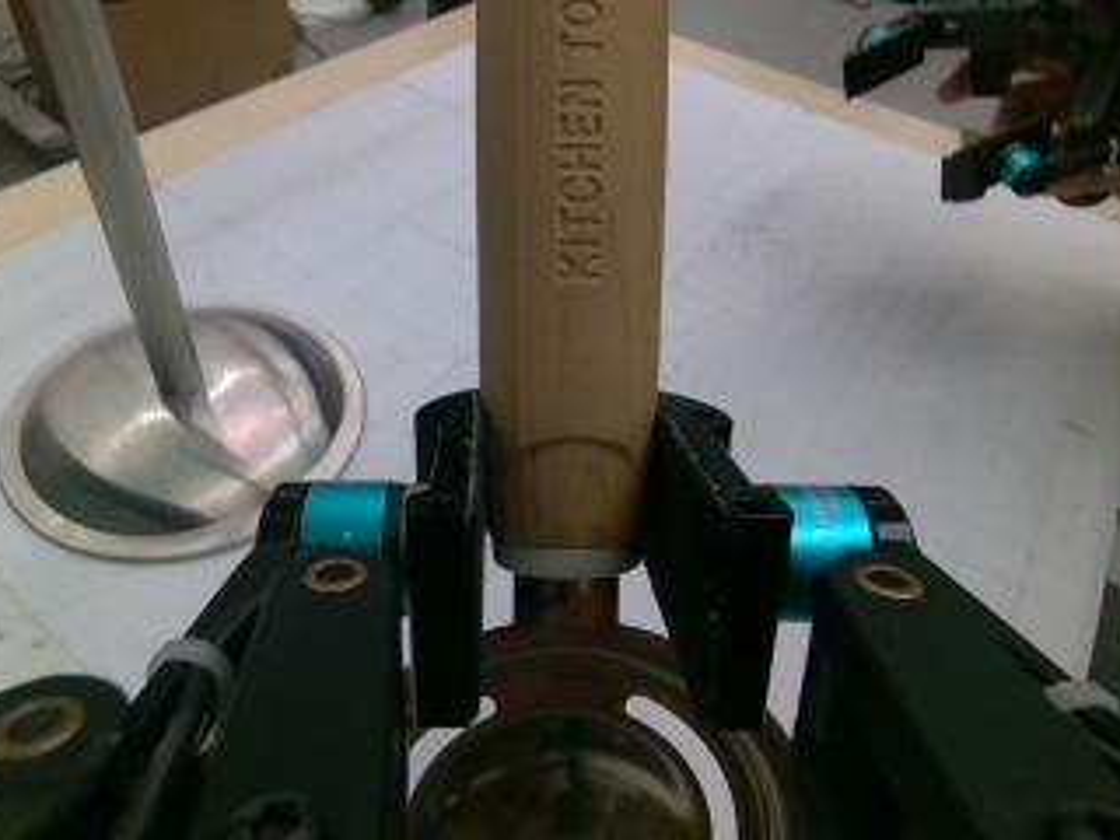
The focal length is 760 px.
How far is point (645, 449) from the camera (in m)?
0.085
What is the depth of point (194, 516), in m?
0.287
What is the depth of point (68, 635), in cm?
25.5
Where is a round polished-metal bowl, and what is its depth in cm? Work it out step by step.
Location: (141, 474)
Endpoints: (3, 476), (361, 395)
Size in pixels = sqrt((361 - 3)**2 + (476 - 395)**2) = 367 px
Physical size ~ 14.3 cm
Depth = focal length * physical size / size in pixels = 760 * 14.3 / 367 = 29.6 cm
